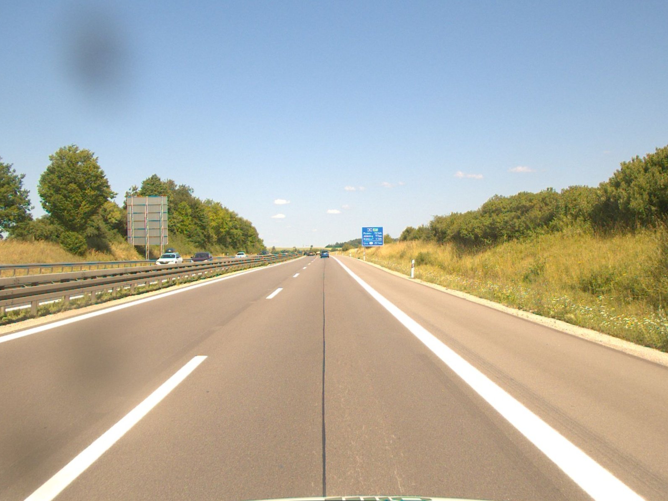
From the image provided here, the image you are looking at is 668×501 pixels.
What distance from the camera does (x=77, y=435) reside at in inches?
219

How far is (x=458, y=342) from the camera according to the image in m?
11.4

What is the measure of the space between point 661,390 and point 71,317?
11916mm

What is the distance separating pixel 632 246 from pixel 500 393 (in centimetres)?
1683

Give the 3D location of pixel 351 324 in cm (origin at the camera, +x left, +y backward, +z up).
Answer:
(-36, -1386, -144)

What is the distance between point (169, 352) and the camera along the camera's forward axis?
1002 cm

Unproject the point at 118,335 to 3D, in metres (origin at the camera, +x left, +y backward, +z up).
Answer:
(3.79, -11.94, -1.43)

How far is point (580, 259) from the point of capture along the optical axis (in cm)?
2421

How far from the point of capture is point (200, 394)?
7255 mm

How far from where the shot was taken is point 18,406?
21.7 feet

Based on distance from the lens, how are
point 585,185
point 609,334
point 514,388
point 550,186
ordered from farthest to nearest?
point 550,186, point 585,185, point 609,334, point 514,388

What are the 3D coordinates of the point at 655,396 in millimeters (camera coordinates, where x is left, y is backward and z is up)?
(-3462, -7232, -1501)

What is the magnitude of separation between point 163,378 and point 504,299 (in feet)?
51.0

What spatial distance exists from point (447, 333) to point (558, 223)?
22345 mm

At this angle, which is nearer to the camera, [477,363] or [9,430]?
[9,430]

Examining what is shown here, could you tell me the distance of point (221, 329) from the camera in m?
13.0

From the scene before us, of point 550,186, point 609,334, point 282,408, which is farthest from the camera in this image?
point 550,186

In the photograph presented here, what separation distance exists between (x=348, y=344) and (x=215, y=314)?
19.5 ft

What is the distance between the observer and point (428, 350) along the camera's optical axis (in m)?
10.4

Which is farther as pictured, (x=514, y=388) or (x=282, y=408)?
(x=514, y=388)

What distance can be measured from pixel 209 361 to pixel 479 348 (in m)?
4.27

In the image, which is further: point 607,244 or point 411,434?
point 607,244

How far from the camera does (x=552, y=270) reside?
82.0ft
